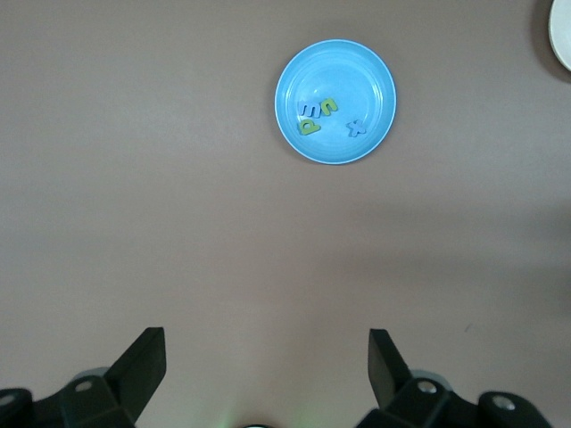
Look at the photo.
The camera is separated from the blue plate at (340, 75) by 58 centimetres.
The blue plate at (340, 75) is approximately 20 centimetres in width.
